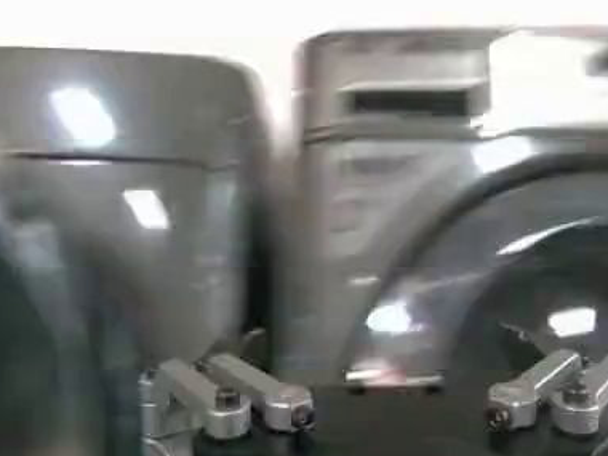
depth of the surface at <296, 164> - 563 millimetres
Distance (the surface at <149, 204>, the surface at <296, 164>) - 168 millimetres
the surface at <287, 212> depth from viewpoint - 558 millimetres
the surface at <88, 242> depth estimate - 586 millimetres
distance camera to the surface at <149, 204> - 596 millimetres
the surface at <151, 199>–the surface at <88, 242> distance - 77 millimetres
